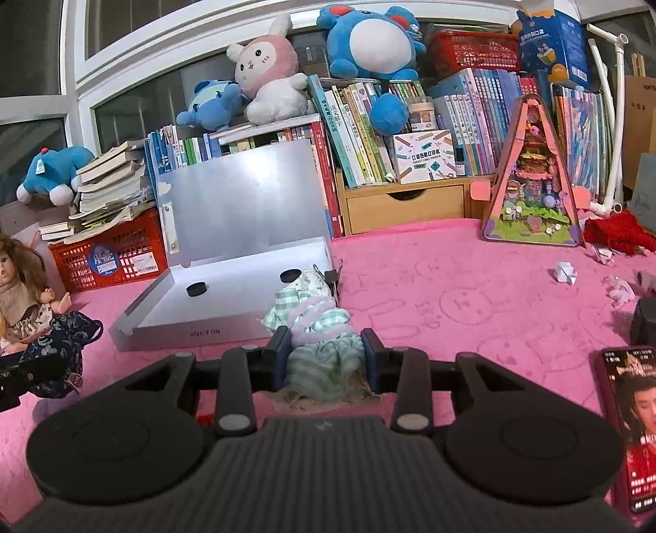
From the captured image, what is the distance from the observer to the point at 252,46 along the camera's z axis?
1.798 feet

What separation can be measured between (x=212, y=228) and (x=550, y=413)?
564 mm

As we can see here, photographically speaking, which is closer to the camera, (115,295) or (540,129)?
(540,129)

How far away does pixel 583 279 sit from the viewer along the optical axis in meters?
0.29

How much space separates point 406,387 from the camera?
0.07m

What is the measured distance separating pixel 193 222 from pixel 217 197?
0.07m

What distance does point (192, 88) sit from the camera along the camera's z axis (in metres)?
0.73

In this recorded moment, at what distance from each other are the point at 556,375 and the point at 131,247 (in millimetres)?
726

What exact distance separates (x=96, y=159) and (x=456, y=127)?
0.78 m

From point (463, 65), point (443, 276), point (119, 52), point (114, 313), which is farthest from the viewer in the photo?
point (119, 52)

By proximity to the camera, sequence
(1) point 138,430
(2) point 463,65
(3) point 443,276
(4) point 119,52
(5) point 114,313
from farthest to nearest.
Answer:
(4) point 119,52, (2) point 463,65, (5) point 114,313, (3) point 443,276, (1) point 138,430

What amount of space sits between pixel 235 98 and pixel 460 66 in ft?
1.58

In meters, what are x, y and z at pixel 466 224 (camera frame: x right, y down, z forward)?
(0.272, -0.070, 0.539)

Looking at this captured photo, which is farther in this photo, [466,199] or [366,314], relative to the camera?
[466,199]

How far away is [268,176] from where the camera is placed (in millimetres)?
546

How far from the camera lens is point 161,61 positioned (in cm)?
61.6

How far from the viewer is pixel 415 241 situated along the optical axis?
516mm

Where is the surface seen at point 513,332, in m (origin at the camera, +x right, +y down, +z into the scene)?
(0.187, 0.071, 0.254)

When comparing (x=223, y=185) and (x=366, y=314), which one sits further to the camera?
(x=223, y=185)

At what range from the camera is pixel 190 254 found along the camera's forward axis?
53.5 cm

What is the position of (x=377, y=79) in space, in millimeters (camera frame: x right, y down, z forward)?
(111, -376, 549)

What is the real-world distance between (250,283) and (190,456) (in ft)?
1.41

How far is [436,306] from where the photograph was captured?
0.33 meters
